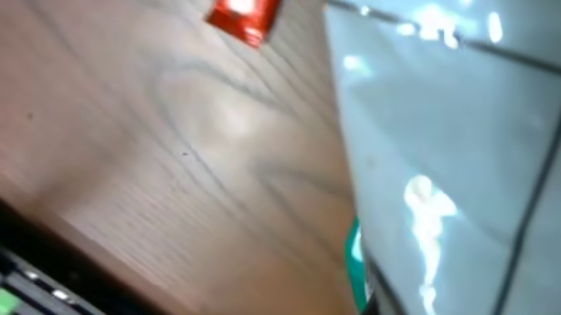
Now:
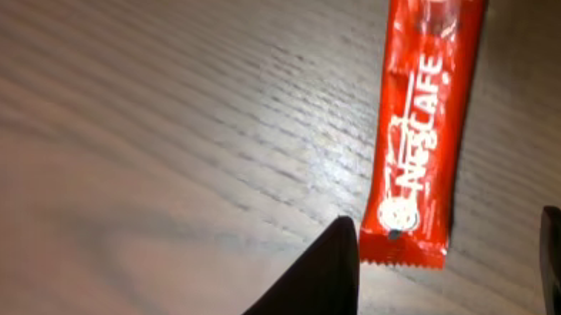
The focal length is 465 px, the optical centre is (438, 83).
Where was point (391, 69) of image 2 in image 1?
out of view
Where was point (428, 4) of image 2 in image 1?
out of view
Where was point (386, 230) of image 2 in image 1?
[230, 9]
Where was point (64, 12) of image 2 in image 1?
out of view
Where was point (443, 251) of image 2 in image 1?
[264, 40]
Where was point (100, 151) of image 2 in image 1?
out of view
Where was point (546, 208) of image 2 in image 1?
on the gripper
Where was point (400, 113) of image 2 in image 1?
out of view
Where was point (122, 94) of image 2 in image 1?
out of view
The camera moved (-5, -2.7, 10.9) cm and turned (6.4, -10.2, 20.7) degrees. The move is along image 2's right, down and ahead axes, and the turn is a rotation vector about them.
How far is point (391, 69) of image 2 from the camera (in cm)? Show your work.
Match in image 1: out of view, so can't triangulate
Depth ~ 15.0 cm
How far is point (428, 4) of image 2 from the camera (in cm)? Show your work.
Match in image 1: out of view, so can't triangulate
Depth ~ 14.2 cm
